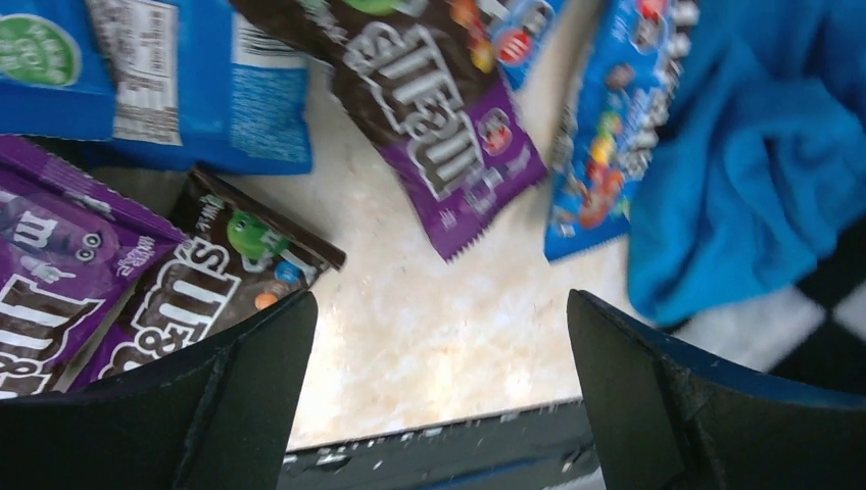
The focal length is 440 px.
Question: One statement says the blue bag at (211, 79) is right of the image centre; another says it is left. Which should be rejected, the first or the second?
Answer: the first

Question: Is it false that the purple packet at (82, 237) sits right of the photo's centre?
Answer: yes

